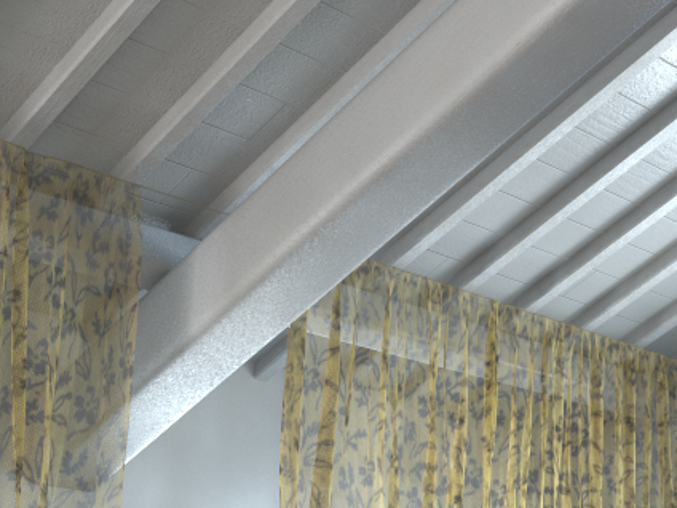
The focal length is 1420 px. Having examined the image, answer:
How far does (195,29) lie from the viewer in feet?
14.5

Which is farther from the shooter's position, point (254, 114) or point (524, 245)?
point (524, 245)

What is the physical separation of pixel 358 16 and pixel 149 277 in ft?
3.82

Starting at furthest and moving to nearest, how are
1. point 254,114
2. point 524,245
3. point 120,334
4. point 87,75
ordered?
1. point 120,334
2. point 524,245
3. point 254,114
4. point 87,75

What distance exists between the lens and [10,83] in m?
4.42

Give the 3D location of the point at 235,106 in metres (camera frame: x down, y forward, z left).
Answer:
(-0.48, 4.75, 0.34)

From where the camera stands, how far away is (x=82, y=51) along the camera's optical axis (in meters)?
4.31

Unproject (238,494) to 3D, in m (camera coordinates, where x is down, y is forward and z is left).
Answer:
(1.01, 5.94, 0.42)

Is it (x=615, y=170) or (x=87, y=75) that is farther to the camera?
(x=615, y=170)

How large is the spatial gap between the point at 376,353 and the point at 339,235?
23.9 ft

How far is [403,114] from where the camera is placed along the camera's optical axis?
13.9 ft

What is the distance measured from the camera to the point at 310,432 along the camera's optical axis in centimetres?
1145

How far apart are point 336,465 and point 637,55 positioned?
700 cm

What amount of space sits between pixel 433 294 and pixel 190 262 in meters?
7.15

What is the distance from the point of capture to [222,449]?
19.4 ft

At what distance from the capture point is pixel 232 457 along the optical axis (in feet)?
19.5

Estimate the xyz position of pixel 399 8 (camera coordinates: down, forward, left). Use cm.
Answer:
(-77, 458, -20)

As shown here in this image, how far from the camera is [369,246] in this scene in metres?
4.57

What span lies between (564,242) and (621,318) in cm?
87

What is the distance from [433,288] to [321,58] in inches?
280

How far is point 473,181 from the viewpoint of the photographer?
17.8 feet

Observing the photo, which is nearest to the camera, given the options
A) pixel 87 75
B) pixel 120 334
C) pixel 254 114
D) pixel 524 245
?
pixel 87 75
